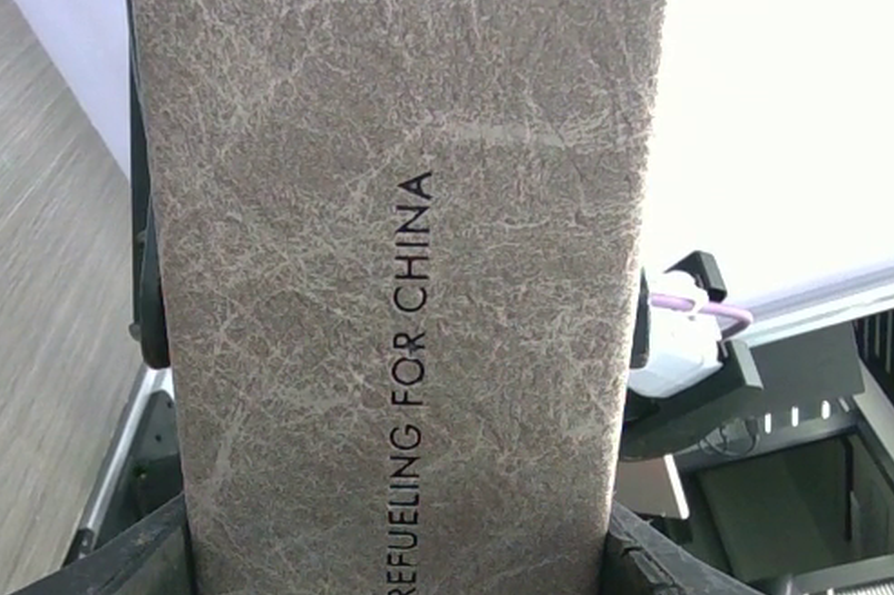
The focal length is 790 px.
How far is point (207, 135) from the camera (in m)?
0.097
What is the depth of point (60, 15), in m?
0.623
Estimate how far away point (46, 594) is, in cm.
9.1
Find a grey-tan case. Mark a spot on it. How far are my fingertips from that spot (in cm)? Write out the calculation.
Where the fingertips would meet: at (393, 505), depth ≈ 14.9 cm
Grey-tan case: at (398, 117), depth ≈ 9.6 cm
Forward = object depth − fingertip depth = 9.6 − 14.9 = -5.3 cm
Right of the fingertips ≈ 0.1 cm
Down from the fingertips ≈ -5.4 cm
Straight-line distance = √(forward² + right² + down²) = √((-5.3)² + 0.1² + (-5.4)²) = 7.6 cm
